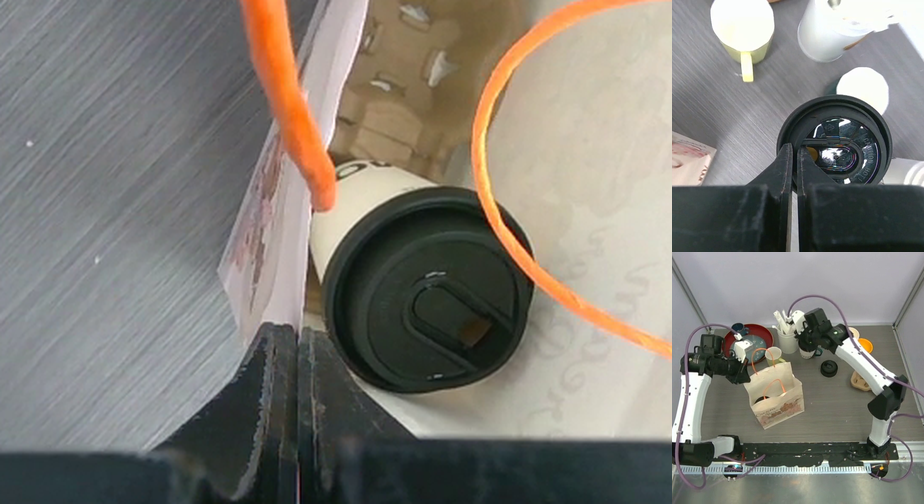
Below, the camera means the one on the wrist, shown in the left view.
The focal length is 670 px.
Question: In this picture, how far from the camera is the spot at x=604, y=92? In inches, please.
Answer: 11.4 in

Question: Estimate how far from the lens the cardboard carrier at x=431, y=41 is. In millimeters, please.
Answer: 369 mm

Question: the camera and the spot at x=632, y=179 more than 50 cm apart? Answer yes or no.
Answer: no

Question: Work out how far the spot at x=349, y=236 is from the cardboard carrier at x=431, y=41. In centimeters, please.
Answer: 15.7 cm

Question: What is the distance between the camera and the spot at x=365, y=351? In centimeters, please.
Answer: 26.4 cm

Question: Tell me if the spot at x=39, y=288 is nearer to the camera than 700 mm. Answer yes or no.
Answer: yes

